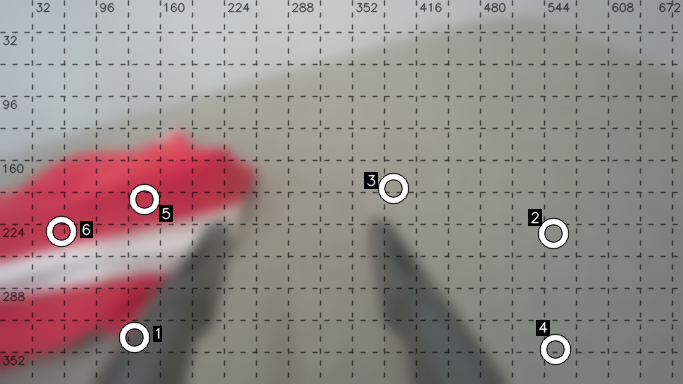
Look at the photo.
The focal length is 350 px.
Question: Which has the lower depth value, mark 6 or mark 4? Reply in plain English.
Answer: Mark 4, it seems.

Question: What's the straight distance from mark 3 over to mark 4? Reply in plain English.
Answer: The distance is about 11.4 cm.

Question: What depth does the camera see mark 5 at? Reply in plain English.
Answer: Roughly 17.6 cm from the viewpoint.

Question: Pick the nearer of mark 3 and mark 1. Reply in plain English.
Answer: Mark 1.

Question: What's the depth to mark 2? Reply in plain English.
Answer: Mark 2 sits about 17.8 cm away.

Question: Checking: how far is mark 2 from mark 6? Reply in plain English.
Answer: 25.2 cm

